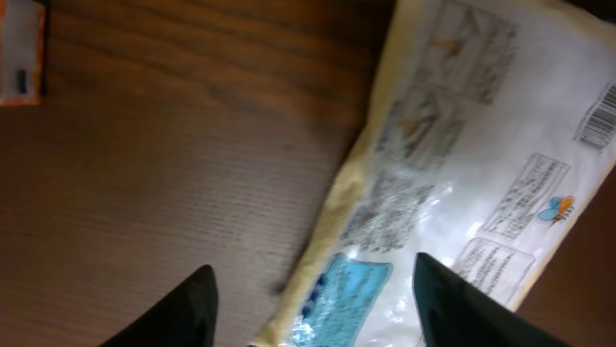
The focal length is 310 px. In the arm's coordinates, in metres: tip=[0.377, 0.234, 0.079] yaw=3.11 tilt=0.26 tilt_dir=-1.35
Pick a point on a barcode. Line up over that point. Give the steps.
Barcode: at (600, 125)
Spot straight below the gripper: (316, 206)
Gap right in the image ~ 0.120 m
Gap up in the image ~ 0.048 m
Image right, in the arm's axes = (cos(yaw), sin(yaw)) = (cos(3.11), sin(3.11)) = (-1.000, 0.032)
Image up, in the arm's axes = (-sin(yaw), cos(yaw)) = (-0.032, -1.000)
Move = gap right * image right + gap up * image up = 0.120 * (-1.000, 0.032) + 0.048 * (-0.032, -1.000) = (-0.122, -0.044) m
Target = tip + move = (0.377, 0.234) + (-0.122, -0.044) = (0.255, 0.190) m
Length of the move = sqrt((-0.122)**2 + (-0.044)**2) = 0.130 m
Lined up before moving (within 0.02 m)? 0.130 >= 0.02, so no
